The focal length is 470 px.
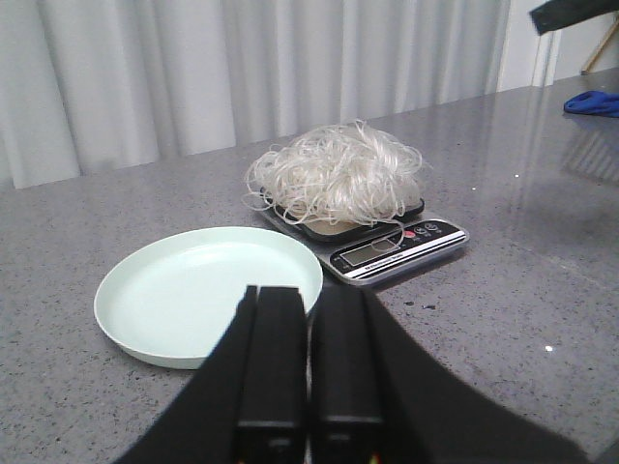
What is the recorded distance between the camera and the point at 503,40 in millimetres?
1063

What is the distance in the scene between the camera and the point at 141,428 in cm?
28.9

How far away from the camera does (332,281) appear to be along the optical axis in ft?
1.37

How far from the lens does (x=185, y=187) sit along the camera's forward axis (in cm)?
63.7

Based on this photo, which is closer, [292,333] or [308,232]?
[292,333]

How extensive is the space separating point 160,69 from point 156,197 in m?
0.23

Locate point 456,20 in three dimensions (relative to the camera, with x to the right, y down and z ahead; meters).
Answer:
(0.292, -0.380, 0.957)

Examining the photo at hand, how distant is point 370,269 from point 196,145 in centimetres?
46.3

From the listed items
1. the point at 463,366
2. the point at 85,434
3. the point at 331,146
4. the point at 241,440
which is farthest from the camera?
the point at 331,146

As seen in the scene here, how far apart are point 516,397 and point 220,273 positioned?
0.849ft

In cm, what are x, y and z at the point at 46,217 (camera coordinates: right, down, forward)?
(-31.0, 0.8, 56.4)

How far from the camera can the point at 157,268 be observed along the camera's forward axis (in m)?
0.44

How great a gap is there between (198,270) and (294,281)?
93mm

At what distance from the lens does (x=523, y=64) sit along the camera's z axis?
1122 mm

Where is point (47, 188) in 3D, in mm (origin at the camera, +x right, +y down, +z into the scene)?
(-352, -29, 641)

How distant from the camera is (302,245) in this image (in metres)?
0.44

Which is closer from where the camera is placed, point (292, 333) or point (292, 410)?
point (292, 410)

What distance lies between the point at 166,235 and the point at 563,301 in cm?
38.5

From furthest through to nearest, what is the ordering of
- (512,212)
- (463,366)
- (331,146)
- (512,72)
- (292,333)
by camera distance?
(512,72), (512,212), (331,146), (463,366), (292,333)

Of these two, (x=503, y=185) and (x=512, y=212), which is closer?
(x=512, y=212)

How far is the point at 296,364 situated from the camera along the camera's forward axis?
0.282 feet

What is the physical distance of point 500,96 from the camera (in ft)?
3.50

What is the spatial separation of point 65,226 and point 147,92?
0.25 m
